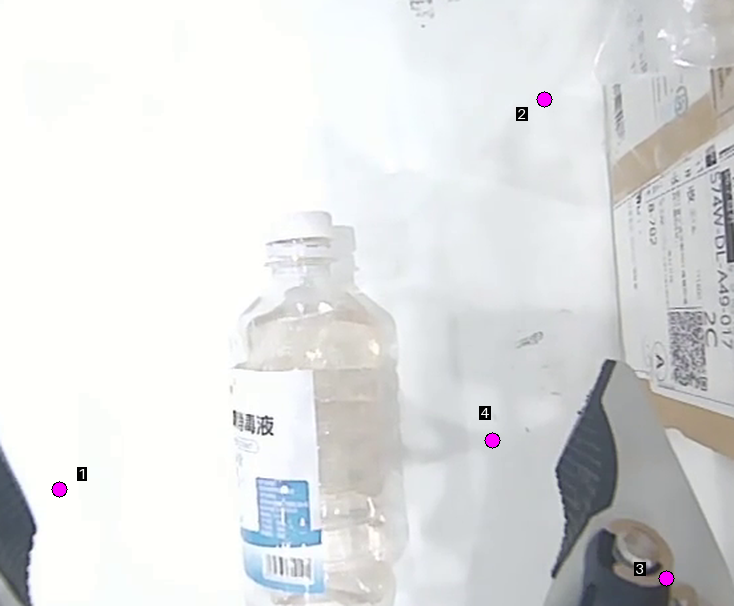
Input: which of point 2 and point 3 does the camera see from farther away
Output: point 2
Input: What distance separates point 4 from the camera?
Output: around 0.310 m
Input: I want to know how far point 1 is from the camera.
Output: around 0.319 m
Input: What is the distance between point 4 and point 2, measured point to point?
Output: around 0.160 m
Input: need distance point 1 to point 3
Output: around 0.315 m
